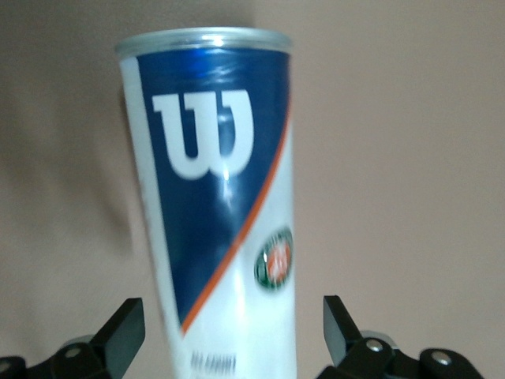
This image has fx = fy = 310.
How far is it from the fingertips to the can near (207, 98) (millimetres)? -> 106 mm
